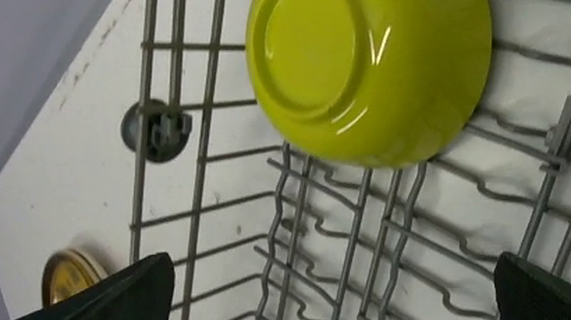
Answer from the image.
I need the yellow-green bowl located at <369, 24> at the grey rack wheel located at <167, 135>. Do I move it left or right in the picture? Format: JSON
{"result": "left"}

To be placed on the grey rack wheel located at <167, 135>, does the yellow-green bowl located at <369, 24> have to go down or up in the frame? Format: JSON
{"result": "down"}

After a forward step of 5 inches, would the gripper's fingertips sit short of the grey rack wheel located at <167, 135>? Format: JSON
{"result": false}

